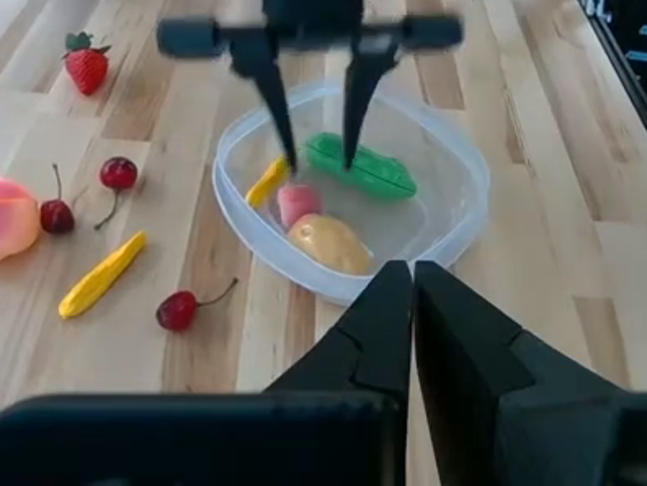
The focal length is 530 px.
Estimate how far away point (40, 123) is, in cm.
40.7
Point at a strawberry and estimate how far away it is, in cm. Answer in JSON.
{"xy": [87, 64], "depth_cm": 42.2}
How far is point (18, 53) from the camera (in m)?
0.453
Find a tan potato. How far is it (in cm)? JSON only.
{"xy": [332, 243], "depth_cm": 34.9}
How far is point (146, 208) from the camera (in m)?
0.373
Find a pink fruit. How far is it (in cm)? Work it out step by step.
Position in the image: (298, 203)
Edge pixels: (280, 210), (315, 192)
Apparent size = sqrt((315 - 280)^2 + (210 - 192)^2) = 39 px
Physical size: about 2.8 cm
Distance = focal length * physical size / apparent size = 530 * 2.8 / 39 = 38.1 cm
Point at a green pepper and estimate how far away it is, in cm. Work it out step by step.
Position in the image: (366, 169)
Edge pixels: (306, 145), (415, 190)
Apparent size = sqrt((415 - 306)^2 + (190 - 145)^2) = 118 px
Physical size: about 9.0 cm
Distance = focal length * physical size / apparent size = 530 * 9.0 / 118 = 40.4 cm
